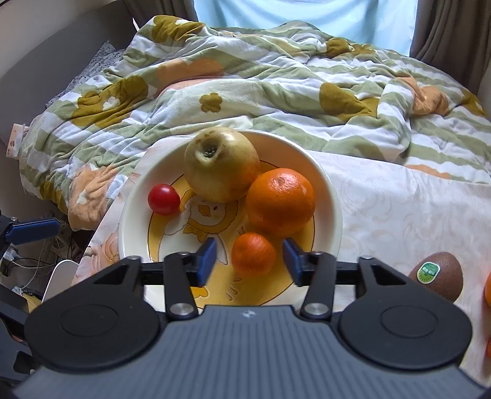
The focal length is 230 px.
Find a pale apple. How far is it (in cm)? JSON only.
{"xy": [222, 164], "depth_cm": 18.2}
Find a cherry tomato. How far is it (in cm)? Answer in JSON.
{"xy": [164, 199], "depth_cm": 20.5}
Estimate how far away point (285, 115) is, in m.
0.568
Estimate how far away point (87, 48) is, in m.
0.821
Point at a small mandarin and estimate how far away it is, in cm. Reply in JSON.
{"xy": [253, 254], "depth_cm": 15.8}
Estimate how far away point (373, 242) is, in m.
0.185
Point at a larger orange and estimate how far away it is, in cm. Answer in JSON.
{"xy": [280, 200], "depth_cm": 17.0}
